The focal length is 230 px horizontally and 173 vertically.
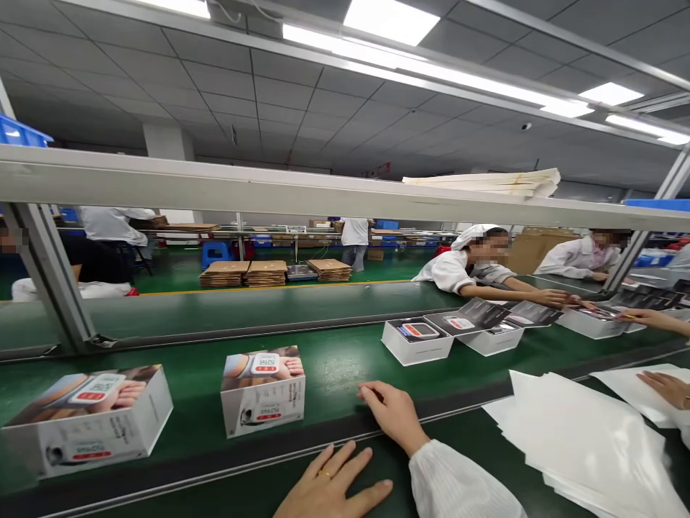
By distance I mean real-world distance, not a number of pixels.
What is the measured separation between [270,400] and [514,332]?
2.128 ft

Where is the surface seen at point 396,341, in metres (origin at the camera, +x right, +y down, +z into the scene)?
(0.131, 0.280, 0.575)

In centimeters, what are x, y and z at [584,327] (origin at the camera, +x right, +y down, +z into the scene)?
(82.9, 31.5, 78.0)

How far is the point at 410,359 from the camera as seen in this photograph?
554 mm

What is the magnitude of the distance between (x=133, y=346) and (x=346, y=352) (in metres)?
0.522

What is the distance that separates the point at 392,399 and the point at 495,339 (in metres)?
0.392

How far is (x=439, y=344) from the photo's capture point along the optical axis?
56.8 centimetres

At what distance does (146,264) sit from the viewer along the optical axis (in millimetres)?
3518

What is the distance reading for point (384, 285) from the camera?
115.1 cm

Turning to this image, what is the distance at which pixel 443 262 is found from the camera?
1.185 m

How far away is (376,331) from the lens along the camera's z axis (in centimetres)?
66.2

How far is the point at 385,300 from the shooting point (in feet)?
3.756

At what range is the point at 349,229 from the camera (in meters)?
3.439

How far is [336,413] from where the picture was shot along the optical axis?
1.430ft

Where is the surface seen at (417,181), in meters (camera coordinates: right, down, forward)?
(0.139, -0.197, 0.438)
